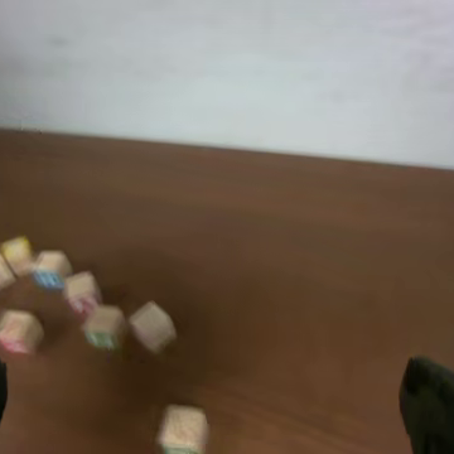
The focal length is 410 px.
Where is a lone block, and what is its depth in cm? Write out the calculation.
Position in the image: (179, 428)
Endpoints: (160, 429), (208, 429)
Apparent size = 208 - 160 = 48 px
Physical size ~ 3.9 cm
Distance from the camera = focal length * physical size / apparent size = 410 * 3.9 / 48 = 33.3 cm
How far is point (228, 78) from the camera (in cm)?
60.5
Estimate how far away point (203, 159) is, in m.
0.672
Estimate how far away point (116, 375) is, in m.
0.403
